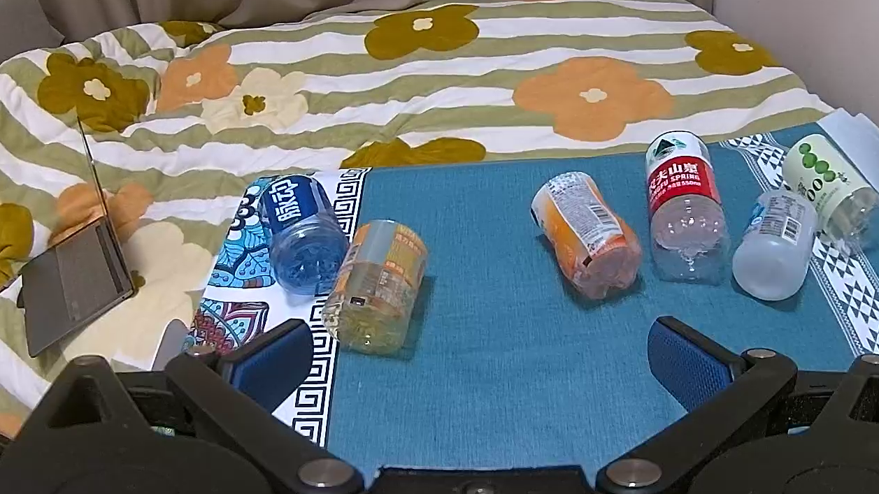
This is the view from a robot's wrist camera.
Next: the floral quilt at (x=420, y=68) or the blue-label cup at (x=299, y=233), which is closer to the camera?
The blue-label cup.
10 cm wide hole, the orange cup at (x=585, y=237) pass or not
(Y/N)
Y.
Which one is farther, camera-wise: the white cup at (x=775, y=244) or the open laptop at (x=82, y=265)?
The open laptop.
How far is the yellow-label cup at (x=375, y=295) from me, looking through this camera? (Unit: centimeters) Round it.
Around 32 cm.
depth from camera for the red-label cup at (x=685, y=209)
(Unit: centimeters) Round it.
Around 37 cm.
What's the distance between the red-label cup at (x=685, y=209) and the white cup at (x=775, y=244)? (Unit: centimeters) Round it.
Around 7 cm.
